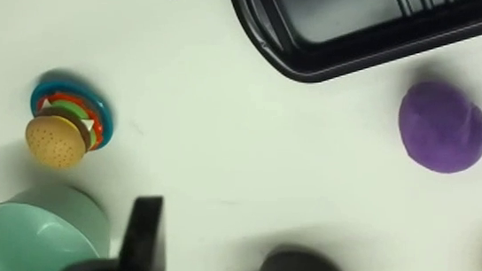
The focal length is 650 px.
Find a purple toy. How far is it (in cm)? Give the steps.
Location: (444, 129)
Opposite edges: (423, 165), (460, 90)
Apparent size = √((460 - 423)² + (165 - 90)²) = 84 px
True size ≈ 7.1 cm
Distance = focal length · true size / apparent size = 650 · 7.1 / 84 = 54.9 cm
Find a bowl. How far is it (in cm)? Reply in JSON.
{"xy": [42, 231], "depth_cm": 83.4}
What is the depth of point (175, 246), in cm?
82.3
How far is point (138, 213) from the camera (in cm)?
14.2
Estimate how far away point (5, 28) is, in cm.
70.4
